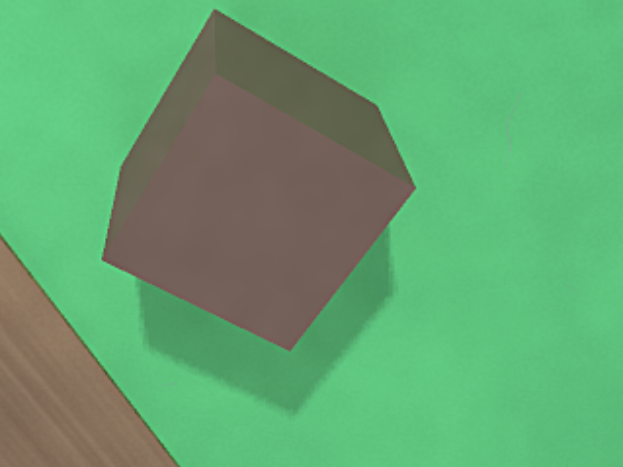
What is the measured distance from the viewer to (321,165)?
13.3 cm

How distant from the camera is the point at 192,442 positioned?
20.2 cm

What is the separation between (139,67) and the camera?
0.520 ft

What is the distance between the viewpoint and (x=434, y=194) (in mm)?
177

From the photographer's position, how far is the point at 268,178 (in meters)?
0.13

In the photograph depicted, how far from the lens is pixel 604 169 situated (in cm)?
17.9

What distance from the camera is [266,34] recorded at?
0.16m

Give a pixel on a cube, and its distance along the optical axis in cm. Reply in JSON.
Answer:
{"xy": [254, 184], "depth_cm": 13.3}

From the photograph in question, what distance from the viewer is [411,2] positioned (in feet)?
0.52
